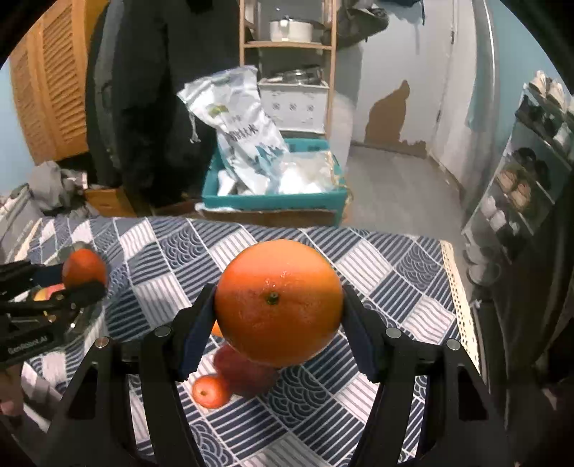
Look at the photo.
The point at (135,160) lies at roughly 518 mm from the camera.
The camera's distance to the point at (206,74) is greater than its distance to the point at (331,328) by 383 mm.
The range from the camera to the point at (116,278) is 310 mm.
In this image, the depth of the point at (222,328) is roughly 98 mm.
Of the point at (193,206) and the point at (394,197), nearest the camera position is the point at (193,206).
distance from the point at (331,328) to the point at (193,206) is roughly 825 mm
